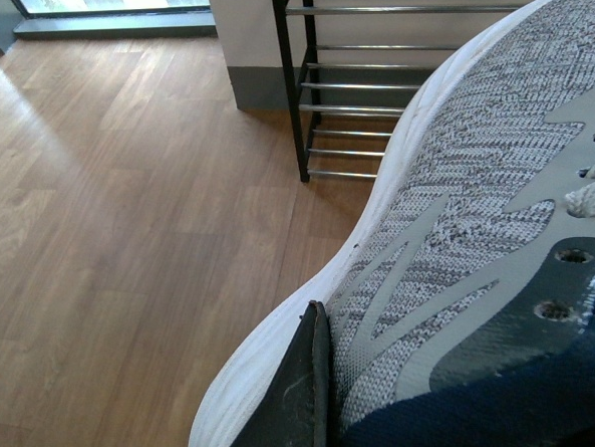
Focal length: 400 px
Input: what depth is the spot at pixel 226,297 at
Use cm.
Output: 76.2
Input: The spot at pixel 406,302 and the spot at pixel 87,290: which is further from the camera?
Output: spot at pixel 87,290
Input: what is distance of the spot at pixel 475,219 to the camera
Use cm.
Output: 8.1
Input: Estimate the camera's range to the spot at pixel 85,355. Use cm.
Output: 74.0
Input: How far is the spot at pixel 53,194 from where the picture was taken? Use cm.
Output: 99.6
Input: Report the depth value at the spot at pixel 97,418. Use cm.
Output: 67.7
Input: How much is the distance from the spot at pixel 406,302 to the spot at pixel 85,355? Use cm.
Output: 81.8
